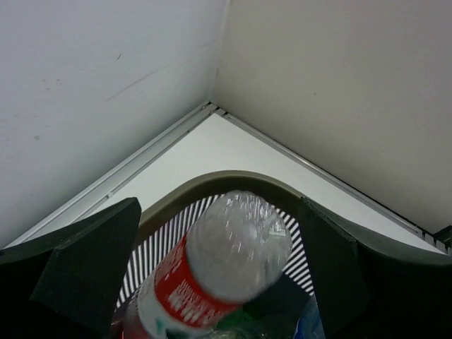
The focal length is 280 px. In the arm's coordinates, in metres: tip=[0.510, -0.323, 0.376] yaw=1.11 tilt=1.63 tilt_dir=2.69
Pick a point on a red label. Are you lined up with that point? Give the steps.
Red label: at (182, 298)
Spot straight below the gripper: (209, 226)
Gap right in the picture ≈ -0.009 m
Gap up in the picture ≈ -0.026 m
Picture right, in the arm's axes = (cos(yaw), sin(yaw)) = (cos(1.11), sin(1.11)) = (0.445, 0.896)
Picture up, in the arm's axes = (-sin(yaw), cos(yaw)) = (-0.896, 0.445)
Move = gap right × picture right + gap up × picture up = -0.009 × (0.445, 0.896) + (-0.026) × (-0.896, 0.445) = (0.019, -0.020) m
Goal = tip + move = (0.510, -0.323) + (0.019, -0.020) = (0.529, -0.343) m
Distance to move = √(0.019² + (-0.020)²) = 0.028 m
Lined up (within 0.02 m)? 0.028 ≥ 0.02, so no
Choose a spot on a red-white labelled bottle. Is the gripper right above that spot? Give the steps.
Red-white labelled bottle: at (234, 252)
Spot straight below the gripper: (209, 226)
Gap right in the picture ≈ 0.016 m
Gap up in the picture ≈ -0.014 m
Picture right, in the arm's axes = (cos(yaw), sin(yaw)) = (cos(1.11), sin(1.11)) = (0.445, 0.896)
Picture up, in the arm's axes = (-sin(yaw), cos(yaw)) = (-0.896, 0.445)
Move = gap right × picture right + gap up × picture up = 0.016 × (0.445, 0.896) + (-0.014) × (-0.896, 0.445) = (0.020, 0.008) m
Goal = tip + move = (0.510, -0.323) + (0.020, 0.008) = (0.530, -0.315) m
Distance to move = √(0.020² + 0.008²) = 0.022 m
Lined up (within 0.02 m)? 0.022 ≥ 0.02, so no
